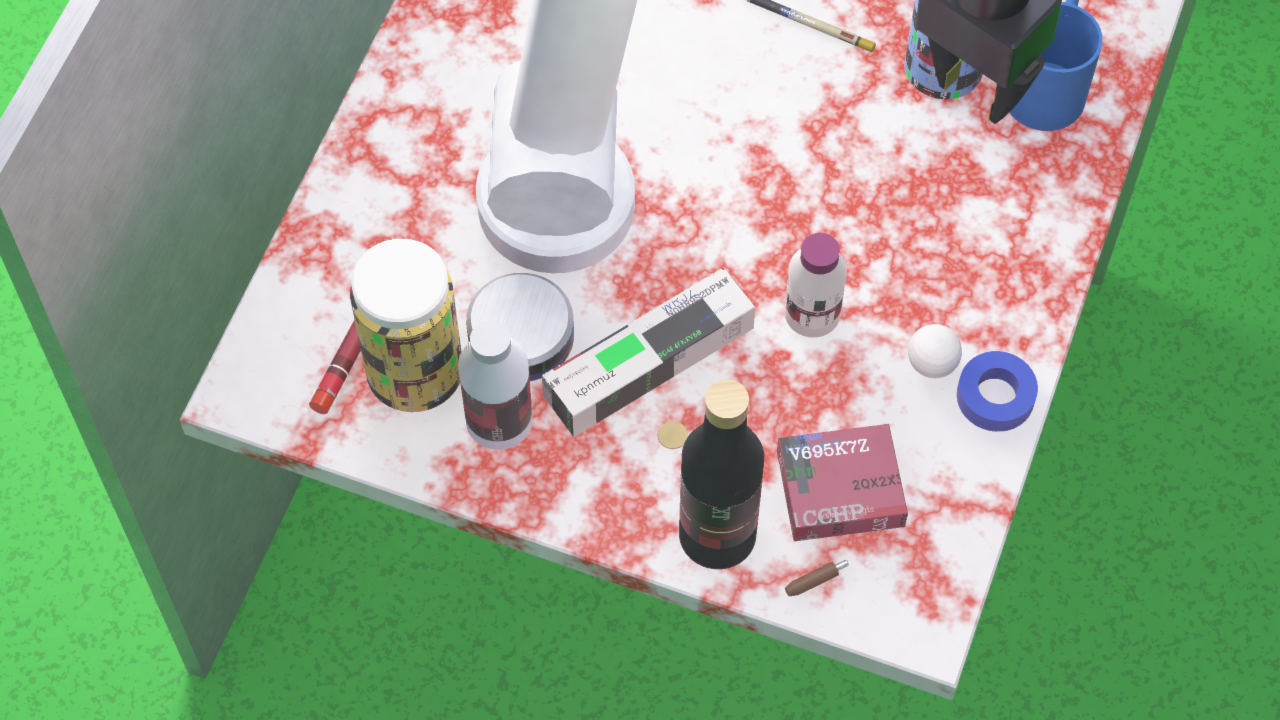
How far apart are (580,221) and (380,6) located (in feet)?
1.69

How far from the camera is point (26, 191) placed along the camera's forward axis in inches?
69.32

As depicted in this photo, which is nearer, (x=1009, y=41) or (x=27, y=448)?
(x=1009, y=41)

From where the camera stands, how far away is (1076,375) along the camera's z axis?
271.1 centimetres

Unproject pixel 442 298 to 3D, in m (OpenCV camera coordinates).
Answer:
(-0.147, -0.046, 1.861)

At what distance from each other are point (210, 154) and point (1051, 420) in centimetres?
102.5

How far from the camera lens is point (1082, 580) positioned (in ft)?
8.53

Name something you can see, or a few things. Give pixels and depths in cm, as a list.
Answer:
- jar (406, 325): 185.5 cm

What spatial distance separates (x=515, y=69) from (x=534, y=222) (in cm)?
12.1

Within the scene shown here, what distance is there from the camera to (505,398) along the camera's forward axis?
1.89 metres

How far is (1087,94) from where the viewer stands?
2087 millimetres

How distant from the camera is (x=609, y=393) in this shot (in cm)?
194.7

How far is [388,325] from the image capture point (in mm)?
1855

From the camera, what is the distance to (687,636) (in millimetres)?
2571

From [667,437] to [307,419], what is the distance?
0.28 meters

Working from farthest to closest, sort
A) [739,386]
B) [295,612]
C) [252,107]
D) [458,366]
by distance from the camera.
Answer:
[295,612]
[252,107]
[458,366]
[739,386]

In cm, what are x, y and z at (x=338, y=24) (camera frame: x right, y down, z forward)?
(-27.6, -30.7, 229.6)
